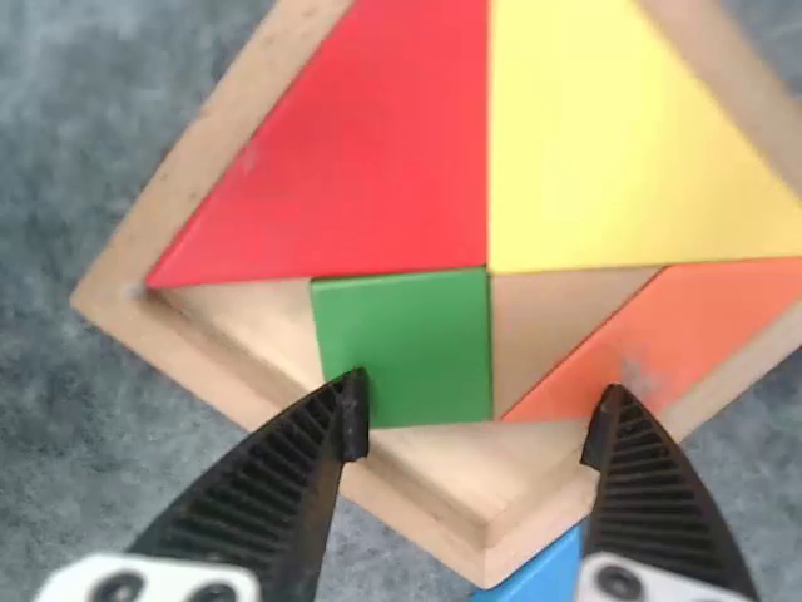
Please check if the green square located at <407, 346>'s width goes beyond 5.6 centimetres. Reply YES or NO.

NO

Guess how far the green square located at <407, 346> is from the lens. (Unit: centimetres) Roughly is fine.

13 centimetres

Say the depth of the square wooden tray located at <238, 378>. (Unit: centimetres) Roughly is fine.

13 centimetres

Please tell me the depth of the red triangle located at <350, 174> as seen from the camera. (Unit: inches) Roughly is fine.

4 inches

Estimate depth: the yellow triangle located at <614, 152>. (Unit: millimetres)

110 millimetres

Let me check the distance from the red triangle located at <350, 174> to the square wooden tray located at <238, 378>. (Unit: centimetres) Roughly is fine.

5 centimetres

